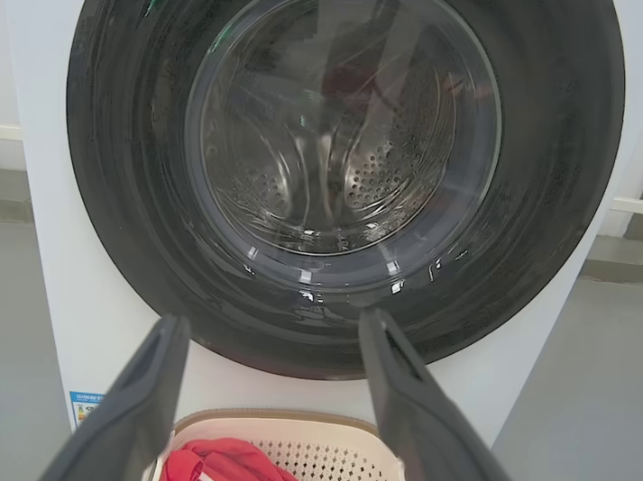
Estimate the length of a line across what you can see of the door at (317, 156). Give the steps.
Physical size: about 45.8 cm
Opposite edges: (71, 156), (615, 156)
Size in the image = 615 - 71 = 544 px
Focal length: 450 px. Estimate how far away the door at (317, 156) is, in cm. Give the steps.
Distance = focal length * physical size / size in the image = 450 * 45.8 / 544 = 37.9 cm
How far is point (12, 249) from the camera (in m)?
1.042
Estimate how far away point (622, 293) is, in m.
1.214
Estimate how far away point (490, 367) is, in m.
0.538
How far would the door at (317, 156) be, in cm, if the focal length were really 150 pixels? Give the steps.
Distance = focal length * physical size / size in the image = 150 * 45.8 / 544 = 12.6 cm
